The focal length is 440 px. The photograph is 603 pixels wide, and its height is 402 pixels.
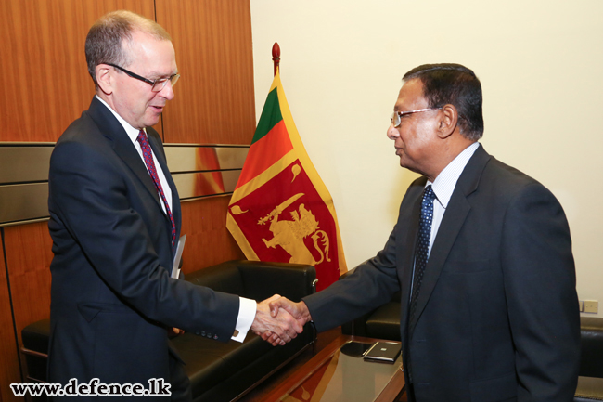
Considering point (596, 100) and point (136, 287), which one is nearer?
point (136, 287)

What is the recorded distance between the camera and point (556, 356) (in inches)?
43.1

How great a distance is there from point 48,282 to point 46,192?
19.4 inches

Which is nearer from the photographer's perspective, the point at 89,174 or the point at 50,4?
the point at 89,174

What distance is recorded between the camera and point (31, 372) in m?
2.19

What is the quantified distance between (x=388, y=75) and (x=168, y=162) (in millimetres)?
1897

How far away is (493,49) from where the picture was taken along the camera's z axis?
3.25 meters

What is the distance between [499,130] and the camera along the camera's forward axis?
3.28 m

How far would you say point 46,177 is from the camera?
2291mm

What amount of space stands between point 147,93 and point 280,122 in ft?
7.17

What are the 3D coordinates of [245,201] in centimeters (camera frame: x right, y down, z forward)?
(-46, 1, 356)

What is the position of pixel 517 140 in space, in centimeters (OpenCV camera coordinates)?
(161, -45, 324)

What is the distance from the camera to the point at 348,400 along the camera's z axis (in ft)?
6.86

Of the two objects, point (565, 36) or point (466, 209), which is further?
point (565, 36)

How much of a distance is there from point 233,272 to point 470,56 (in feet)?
8.05

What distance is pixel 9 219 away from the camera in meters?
2.13

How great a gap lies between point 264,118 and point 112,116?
7.66 ft

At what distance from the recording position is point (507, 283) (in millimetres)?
1149

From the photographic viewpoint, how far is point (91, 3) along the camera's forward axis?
8.52ft

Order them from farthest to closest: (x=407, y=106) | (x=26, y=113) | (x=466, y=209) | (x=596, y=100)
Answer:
(x=596, y=100)
(x=26, y=113)
(x=407, y=106)
(x=466, y=209)

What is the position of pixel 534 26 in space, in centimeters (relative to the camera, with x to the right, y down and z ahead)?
(168, -125, 313)

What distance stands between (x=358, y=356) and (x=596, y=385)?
1.18m

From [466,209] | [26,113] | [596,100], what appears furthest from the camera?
[596,100]
